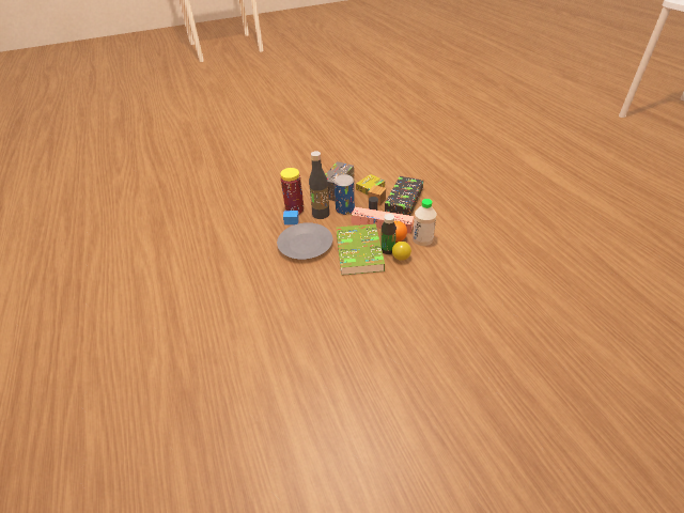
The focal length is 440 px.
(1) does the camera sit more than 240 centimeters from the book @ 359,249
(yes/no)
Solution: No.
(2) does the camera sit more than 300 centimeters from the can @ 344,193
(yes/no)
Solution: No.
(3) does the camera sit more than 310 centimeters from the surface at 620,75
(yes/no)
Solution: No.
